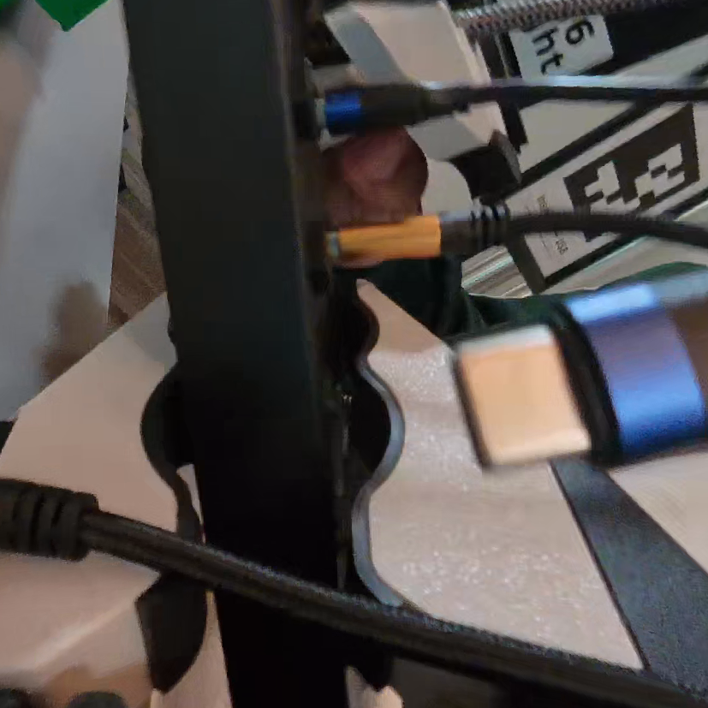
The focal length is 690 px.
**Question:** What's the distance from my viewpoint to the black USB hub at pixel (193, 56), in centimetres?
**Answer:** Maybe 7.6 cm.

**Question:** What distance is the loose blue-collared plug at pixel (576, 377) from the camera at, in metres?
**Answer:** The loose blue-collared plug at pixel (576, 377) sits about 0.090 m away.

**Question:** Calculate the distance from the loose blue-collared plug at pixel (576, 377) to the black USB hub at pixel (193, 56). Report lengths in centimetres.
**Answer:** About 6.0 cm, straight-line.

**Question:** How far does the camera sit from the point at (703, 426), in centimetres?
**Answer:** That's 8.8 cm.

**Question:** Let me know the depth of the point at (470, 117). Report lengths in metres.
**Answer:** It's roughly 0.157 m from the lens.

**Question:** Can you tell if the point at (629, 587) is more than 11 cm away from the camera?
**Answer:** no

